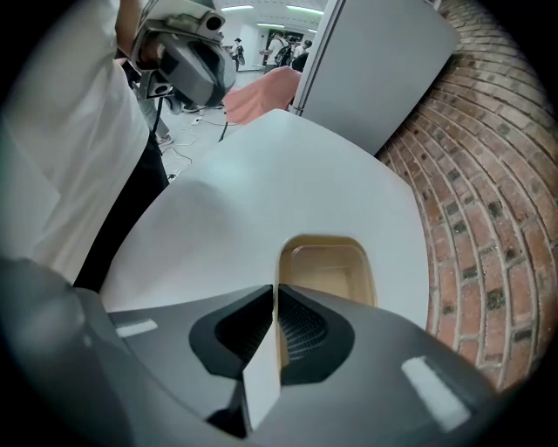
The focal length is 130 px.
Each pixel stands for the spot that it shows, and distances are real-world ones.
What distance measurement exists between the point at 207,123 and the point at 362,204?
1911 millimetres

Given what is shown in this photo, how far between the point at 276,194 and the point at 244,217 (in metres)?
0.068

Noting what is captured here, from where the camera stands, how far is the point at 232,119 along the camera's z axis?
964 millimetres

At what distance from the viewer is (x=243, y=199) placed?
19.9 cm

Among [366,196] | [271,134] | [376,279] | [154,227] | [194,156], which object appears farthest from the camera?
[194,156]

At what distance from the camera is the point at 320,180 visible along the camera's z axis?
0.255m

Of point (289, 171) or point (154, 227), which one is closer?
point (154, 227)

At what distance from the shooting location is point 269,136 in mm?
291

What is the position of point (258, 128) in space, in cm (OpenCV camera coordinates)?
(-4.9, -23.6, 30.1)

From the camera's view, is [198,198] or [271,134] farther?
[271,134]

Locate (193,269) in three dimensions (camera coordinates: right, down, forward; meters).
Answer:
(-0.104, 0.061, 0.141)

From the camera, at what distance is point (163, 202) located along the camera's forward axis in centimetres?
16.7

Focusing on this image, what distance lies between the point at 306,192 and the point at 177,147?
5.068ft

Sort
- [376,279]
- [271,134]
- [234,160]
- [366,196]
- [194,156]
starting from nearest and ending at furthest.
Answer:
[376,279] → [234,160] → [366,196] → [271,134] → [194,156]

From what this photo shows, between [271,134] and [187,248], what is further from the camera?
[271,134]

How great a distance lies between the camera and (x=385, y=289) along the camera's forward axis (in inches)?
7.03

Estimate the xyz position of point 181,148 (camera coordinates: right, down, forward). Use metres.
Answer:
(-0.979, -0.725, 1.078)

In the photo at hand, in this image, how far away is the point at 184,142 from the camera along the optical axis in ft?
3.675

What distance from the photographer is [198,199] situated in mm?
182

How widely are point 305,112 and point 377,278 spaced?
0.790 meters

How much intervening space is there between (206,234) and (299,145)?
287 millimetres

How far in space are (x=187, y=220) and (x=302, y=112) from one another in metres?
0.767

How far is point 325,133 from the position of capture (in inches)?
14.56
